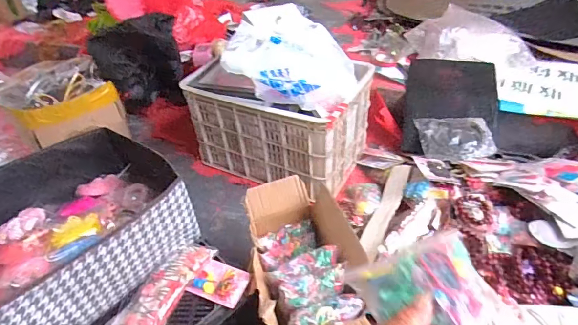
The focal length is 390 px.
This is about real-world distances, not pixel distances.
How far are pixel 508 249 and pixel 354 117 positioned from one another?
53.3 cm

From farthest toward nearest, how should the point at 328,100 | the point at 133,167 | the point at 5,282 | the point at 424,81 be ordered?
the point at 424,81, the point at 328,100, the point at 133,167, the point at 5,282

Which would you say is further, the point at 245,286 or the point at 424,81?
the point at 424,81

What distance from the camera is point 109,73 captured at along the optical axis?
1314 mm

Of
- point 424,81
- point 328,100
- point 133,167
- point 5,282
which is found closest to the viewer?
point 5,282

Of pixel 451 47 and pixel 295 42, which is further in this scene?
pixel 451 47

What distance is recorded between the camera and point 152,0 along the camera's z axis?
1.513 meters

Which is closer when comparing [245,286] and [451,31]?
[245,286]

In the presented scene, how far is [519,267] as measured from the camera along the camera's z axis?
0.874 metres

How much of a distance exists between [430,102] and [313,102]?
460 mm

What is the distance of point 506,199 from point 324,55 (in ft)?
2.001

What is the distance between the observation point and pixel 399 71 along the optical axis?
140.3 cm

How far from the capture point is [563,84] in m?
1.313

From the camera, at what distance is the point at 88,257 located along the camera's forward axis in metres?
0.613

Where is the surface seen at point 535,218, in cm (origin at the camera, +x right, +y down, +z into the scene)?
(58.3, 13.2, 91.9)

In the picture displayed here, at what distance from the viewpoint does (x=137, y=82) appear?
1391 mm

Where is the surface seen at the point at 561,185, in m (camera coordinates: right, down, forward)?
(0.683, 0.057, 0.978)

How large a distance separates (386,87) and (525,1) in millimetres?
1005

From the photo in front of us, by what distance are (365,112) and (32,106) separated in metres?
1.008

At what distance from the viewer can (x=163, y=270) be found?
750 mm

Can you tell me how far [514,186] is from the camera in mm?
963

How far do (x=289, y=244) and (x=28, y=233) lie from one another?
0.531 metres

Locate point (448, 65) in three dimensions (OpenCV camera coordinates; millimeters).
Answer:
(574, -350, 1400)
